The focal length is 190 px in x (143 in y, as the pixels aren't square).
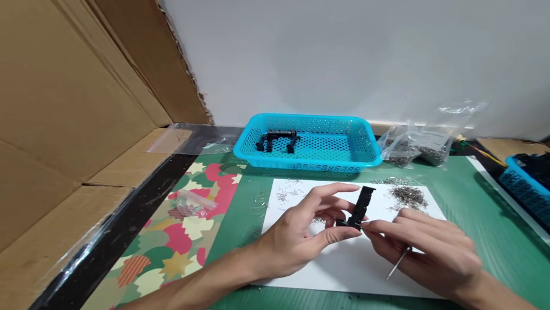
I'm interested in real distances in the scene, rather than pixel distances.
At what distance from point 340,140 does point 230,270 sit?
40.2 cm

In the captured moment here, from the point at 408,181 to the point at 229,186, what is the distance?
1.159 feet

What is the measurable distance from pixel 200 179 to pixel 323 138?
0.307 meters

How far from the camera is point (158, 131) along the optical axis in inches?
20.83

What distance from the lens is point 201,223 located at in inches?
12.52

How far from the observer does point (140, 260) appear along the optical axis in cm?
28.3

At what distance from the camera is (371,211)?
325 mm

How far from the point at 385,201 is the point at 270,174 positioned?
226mm

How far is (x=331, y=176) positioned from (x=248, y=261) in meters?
0.248

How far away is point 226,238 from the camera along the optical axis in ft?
0.971

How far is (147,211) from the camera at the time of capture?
345mm

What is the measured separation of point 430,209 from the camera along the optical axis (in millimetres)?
307

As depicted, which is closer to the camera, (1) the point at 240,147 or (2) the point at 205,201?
(2) the point at 205,201

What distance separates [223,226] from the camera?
311 millimetres

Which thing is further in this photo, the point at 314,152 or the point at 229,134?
the point at 229,134

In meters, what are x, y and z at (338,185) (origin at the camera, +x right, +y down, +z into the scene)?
(0.069, 0.043, 0.201)

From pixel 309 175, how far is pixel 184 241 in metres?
0.249

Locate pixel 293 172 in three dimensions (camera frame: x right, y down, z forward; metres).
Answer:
(0.039, 0.048, 0.395)

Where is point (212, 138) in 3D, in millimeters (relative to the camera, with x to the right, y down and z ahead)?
(-155, -56, 504)

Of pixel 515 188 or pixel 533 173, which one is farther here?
pixel 515 188

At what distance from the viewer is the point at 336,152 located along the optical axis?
1.448 ft
